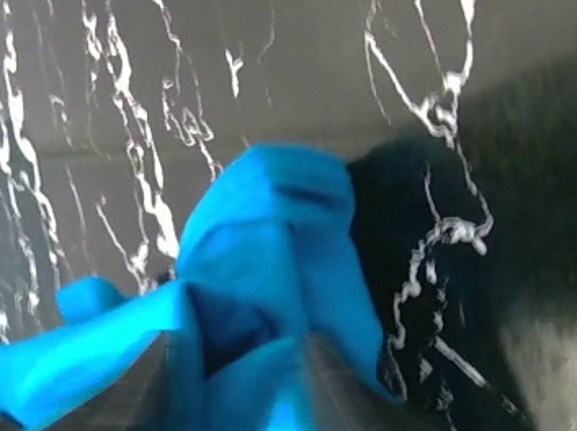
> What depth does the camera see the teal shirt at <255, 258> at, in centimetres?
Roughly 16.5 centimetres from the viewpoint.
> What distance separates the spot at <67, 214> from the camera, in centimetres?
36.1 centimetres.
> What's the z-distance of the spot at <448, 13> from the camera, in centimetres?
That's 16.8 centimetres.
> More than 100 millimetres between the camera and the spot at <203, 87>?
Yes.
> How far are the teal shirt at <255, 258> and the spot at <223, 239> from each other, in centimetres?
Somewhere around 1.2 centimetres.
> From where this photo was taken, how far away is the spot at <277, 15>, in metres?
0.214 metres or so.
